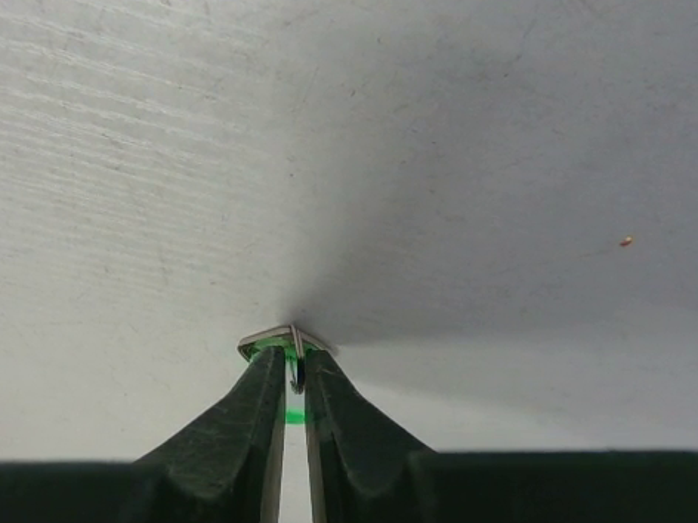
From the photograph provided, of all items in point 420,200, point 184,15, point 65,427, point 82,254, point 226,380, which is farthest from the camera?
point 65,427

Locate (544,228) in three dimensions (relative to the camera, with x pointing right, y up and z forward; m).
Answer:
(0.039, 0.006, 0.118)

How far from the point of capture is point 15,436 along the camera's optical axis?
0.239 m

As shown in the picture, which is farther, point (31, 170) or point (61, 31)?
point (31, 170)

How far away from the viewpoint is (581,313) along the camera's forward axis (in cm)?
13.9

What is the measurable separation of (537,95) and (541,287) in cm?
5.0

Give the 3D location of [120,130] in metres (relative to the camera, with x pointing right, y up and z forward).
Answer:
(-0.043, 0.025, 0.108)

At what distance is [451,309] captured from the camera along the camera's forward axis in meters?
0.142

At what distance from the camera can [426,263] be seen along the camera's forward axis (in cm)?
13.0

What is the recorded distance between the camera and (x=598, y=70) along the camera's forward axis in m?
0.092

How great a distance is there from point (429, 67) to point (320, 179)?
31mm

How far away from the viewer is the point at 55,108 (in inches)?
4.13

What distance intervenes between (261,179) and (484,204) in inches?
1.72

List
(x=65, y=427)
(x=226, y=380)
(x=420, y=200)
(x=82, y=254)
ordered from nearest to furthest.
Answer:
(x=420, y=200), (x=82, y=254), (x=226, y=380), (x=65, y=427)

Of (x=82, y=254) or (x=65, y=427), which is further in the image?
(x=65, y=427)

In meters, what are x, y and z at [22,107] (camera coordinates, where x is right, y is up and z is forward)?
(-0.061, 0.029, 0.105)

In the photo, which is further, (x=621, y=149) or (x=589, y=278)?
(x=589, y=278)

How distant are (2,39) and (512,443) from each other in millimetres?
180

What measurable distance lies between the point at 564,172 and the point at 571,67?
0.021 meters

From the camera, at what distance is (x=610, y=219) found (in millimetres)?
115

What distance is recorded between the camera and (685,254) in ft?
0.397

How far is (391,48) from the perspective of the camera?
0.302ft

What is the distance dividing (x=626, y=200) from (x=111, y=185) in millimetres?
101
